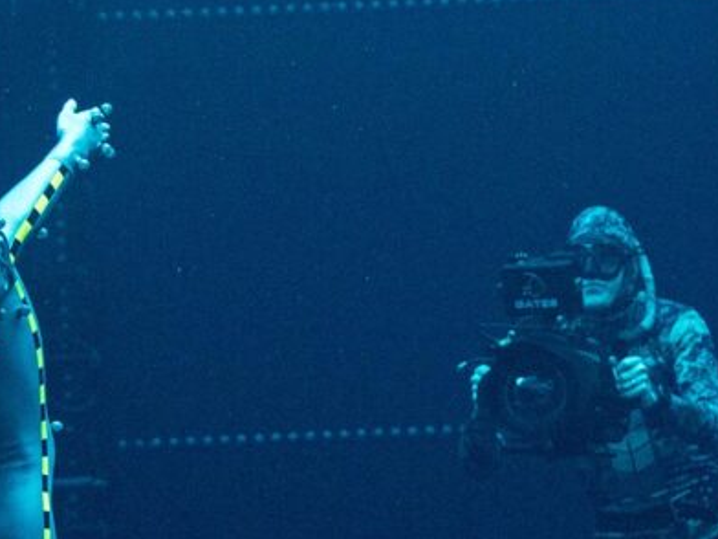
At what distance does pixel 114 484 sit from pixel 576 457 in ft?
4.61

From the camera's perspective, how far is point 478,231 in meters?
6.00

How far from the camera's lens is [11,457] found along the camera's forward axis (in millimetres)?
3702

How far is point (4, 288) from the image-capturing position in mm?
3349

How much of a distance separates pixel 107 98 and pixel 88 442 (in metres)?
1.03

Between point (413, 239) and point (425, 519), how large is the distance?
84 cm

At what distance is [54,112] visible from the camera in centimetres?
583

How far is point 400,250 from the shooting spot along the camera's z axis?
599 centimetres

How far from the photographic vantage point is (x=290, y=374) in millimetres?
5956

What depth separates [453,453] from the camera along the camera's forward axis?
5.98 metres

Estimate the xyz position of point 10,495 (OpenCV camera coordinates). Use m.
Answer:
(-0.65, 0.42, 3.68)

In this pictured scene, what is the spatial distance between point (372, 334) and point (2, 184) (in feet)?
3.90

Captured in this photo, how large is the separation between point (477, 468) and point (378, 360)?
0.79 m

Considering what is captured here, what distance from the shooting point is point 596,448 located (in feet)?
17.4

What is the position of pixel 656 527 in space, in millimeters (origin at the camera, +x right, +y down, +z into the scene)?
(774, 673, 5277)

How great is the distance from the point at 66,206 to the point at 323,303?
2.72 feet

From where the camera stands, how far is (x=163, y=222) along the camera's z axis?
233 inches

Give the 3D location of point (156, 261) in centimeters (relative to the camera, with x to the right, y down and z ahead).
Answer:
(-60, -3, 592)
